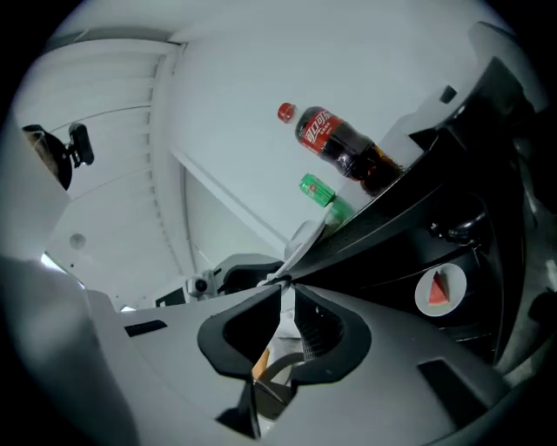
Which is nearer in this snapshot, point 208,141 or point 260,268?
point 260,268

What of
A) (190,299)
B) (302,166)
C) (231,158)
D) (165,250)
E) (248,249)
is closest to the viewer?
(190,299)

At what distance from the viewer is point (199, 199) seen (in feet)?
4.407

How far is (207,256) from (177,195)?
106.5 cm

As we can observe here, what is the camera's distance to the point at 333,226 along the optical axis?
0.482 ft

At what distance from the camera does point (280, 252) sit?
2.573 ft

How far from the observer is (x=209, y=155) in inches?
29.28

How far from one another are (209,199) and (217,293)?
1.293 m

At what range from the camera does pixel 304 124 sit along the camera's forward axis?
0.476ft

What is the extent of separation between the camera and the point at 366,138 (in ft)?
0.411

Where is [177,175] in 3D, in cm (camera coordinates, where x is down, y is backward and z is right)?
(-59.7, -134.8, -132.1)

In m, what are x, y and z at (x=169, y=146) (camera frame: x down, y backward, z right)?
(-0.759, -0.960, -1.133)

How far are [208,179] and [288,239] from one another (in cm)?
69.3

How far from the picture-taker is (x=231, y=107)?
0.509 m

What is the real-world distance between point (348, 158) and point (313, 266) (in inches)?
5.83

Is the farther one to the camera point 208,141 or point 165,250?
point 165,250

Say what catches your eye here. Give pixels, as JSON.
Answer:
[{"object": "watermelon slice", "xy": [439, 290]}]

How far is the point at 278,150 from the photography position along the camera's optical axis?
0.514 m
